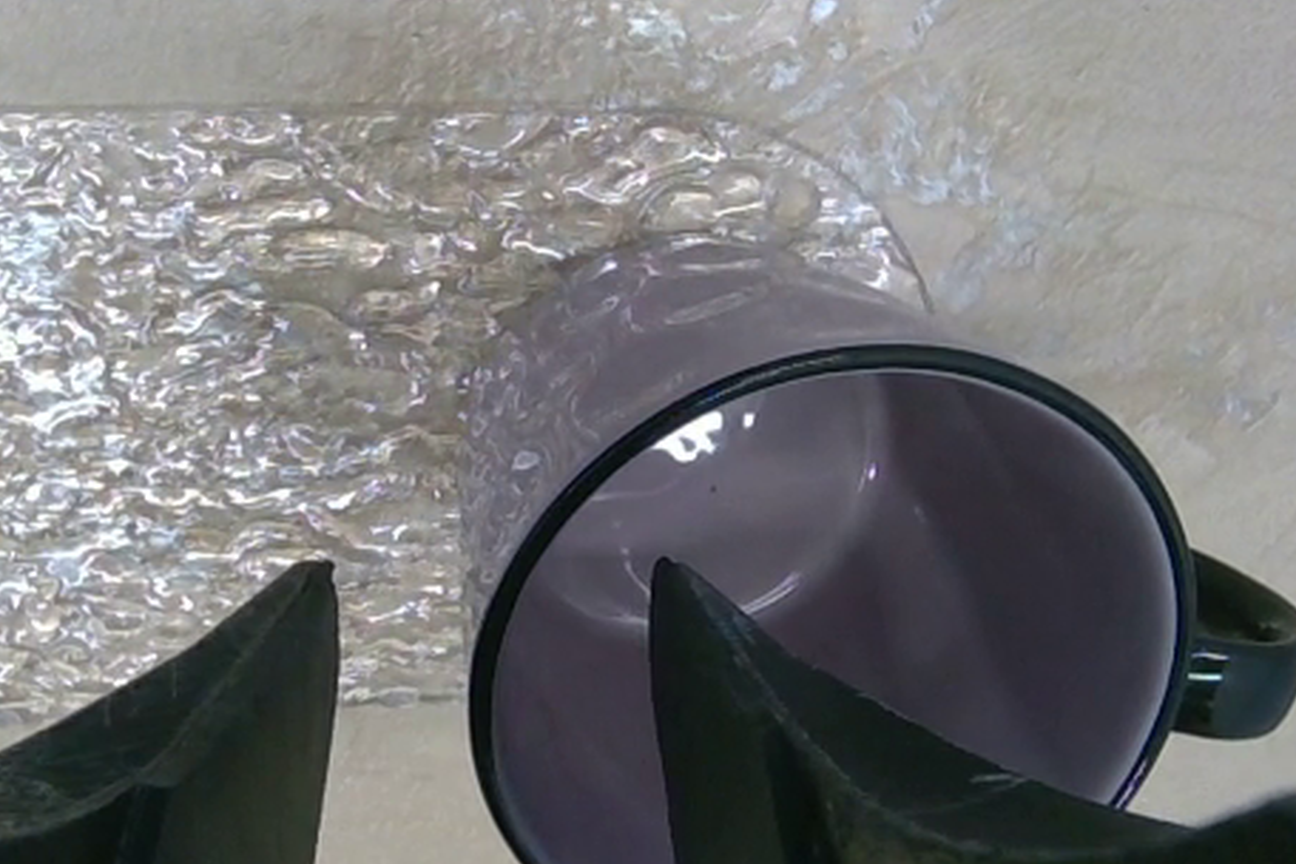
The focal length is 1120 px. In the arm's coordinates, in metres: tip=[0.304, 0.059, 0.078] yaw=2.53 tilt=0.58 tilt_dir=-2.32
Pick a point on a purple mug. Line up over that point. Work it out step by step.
Purple mug: at (851, 578)
Going straight down, the gripper lands at: (492, 586)
Error right in the image ~ 0.069 m
Error up in the image ~ -0.021 m
Image right, in the arm's axes = (cos(yaw), sin(yaw)) = (cos(2.53), sin(2.53)) = (-0.819, 0.574)
Image up, in the arm's axes = (-sin(yaw), cos(yaw)) = (-0.574, -0.819)
Move = error right * image right + error up * image up = 0.069 * (-0.819, 0.574) + (-0.021) * (-0.574, -0.819) = (-0.044, 0.057) m
Target = tip + move = (0.304, 0.059) + (-0.044, 0.057) = (0.260, 0.116) m
Length of the move = sqrt((-0.044)**2 + 0.057**2) = 0.072 m
Lined up already (within 0.02 m)? 0.072 >= 0.02, so no
